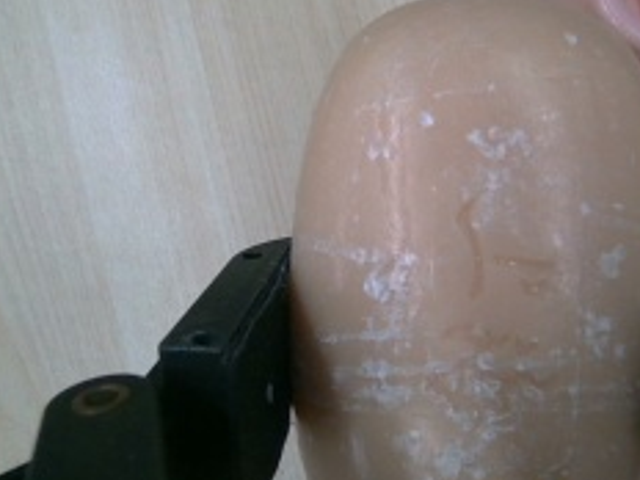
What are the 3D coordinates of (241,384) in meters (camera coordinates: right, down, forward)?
(-0.009, 0.016, 0.070)

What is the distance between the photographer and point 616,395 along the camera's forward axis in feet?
0.236

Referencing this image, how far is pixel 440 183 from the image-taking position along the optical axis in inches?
2.81

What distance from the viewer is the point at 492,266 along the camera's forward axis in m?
0.070

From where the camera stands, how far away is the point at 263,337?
78 mm

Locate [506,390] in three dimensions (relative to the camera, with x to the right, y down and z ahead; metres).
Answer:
(0.022, 0.018, 0.070)

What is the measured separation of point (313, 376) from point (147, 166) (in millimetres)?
116

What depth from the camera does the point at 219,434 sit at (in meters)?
0.070

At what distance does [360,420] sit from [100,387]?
0.031 meters

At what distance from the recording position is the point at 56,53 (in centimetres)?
18.5

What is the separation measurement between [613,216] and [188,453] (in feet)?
0.191

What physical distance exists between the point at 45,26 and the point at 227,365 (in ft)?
0.512

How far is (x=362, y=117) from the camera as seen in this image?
7.6 centimetres

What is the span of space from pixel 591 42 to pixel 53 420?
77 mm

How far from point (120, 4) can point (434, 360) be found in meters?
0.158

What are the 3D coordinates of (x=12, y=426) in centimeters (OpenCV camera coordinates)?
(-8.3, 5.1, 17.9)

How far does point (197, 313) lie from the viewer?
0.253 ft

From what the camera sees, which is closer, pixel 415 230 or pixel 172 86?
pixel 415 230

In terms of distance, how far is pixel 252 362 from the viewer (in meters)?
0.074

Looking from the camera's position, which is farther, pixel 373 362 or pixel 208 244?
pixel 208 244

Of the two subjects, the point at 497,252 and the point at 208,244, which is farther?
the point at 208,244
